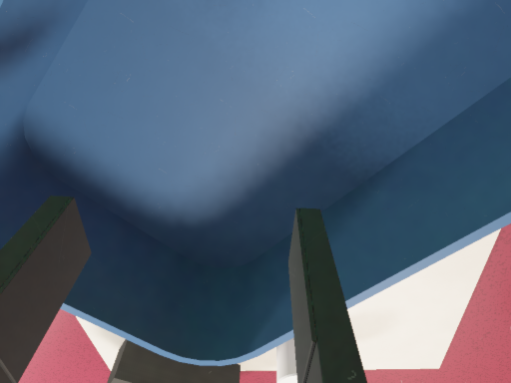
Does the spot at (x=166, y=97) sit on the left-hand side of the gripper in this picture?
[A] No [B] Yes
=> [B]
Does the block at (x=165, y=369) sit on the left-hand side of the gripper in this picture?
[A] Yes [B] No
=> [A]
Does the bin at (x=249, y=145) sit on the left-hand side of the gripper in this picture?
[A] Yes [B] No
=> [B]
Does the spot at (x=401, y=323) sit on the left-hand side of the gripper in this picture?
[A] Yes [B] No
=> [B]
